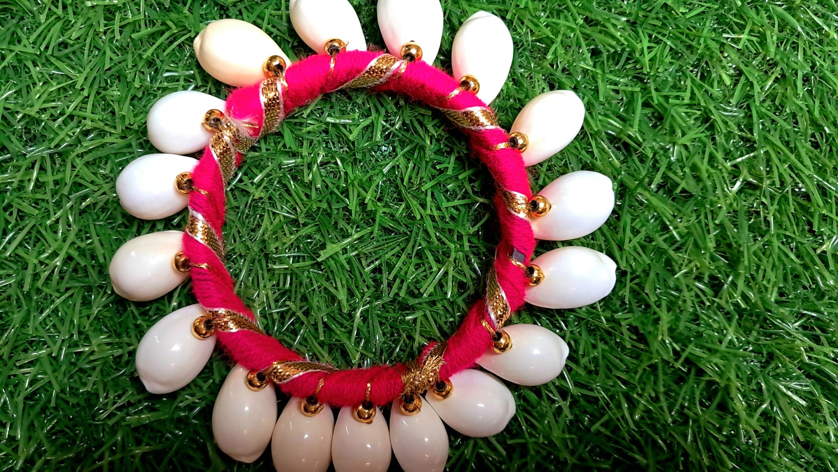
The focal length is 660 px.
Judging by the image, how wide do you think the pink fuzzy yarn is?
Answer:
about 77 millimetres
Any idea how wide the glossy white shell near x=235, y=51 is?
Answer:
about 14 millimetres
The glossy white shell near x=235, y=51 — how long is it?
Answer:
about 22 millimetres
